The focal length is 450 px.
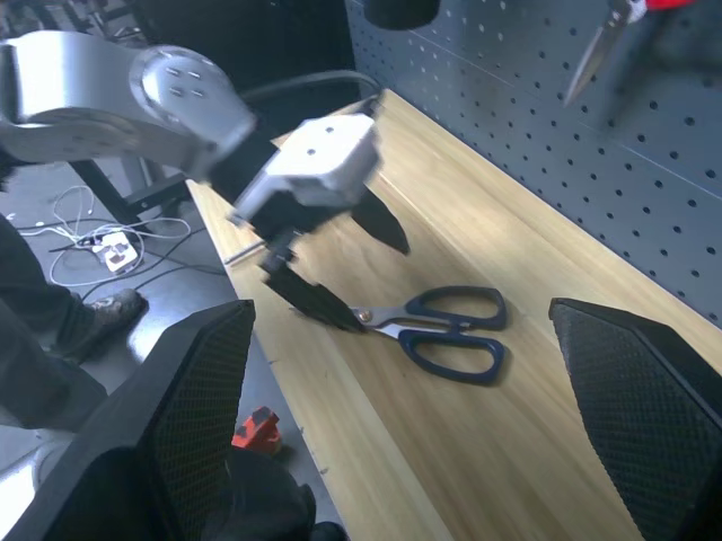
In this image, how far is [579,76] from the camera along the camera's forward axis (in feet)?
0.949

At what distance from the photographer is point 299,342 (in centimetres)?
36.3

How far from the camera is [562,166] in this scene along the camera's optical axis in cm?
37.0

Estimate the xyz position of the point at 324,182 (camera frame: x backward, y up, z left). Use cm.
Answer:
(-21.4, 4.3, 1.5)

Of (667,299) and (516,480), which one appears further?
(667,299)

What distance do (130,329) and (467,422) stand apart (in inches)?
48.83

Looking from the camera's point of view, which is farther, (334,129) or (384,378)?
(384,378)

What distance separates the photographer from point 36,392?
0.860m

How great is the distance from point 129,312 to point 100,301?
8.4cm

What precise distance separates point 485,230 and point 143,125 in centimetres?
29.1

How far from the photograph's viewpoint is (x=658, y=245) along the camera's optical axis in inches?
12.62

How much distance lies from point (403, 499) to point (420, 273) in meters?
0.181

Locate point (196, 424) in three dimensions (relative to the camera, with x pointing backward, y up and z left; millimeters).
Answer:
(-72, -25, 26)

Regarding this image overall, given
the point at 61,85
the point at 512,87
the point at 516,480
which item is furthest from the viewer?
the point at 512,87

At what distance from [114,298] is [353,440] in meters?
1.231

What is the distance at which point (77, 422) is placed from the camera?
0.948m

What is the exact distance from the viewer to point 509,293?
35.7cm

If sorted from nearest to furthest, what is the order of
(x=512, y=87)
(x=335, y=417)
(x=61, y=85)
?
1. (x=61, y=85)
2. (x=335, y=417)
3. (x=512, y=87)

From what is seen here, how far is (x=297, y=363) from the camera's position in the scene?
0.351 metres

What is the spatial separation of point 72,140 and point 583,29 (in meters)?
0.317

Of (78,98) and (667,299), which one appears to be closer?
(78,98)

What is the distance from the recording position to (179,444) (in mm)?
67

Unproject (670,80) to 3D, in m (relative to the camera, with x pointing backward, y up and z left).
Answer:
(-0.260, 0.114, -0.187)
